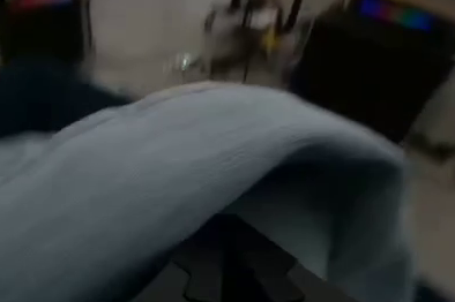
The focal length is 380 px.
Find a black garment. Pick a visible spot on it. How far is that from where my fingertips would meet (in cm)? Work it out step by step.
Where the fingertips would meet: pixel (219, 228), depth ≈ 10.9 cm
Black garment: pixel (31, 97), depth ≈ 33.0 cm
Ahead = object depth − fingertip depth = 33.0 − 10.9 = 22.1 cm
Right of the fingertips ≈ -14.5 cm
Down from the fingertips ≈ -7.8 cm
Straight-line distance = √(ahead² + right² + down²) = √(22.1² + (-14.5)² + (-7.8)²) = 27.6 cm
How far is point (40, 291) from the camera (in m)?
0.089
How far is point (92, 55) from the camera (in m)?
2.196
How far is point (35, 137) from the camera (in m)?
0.342
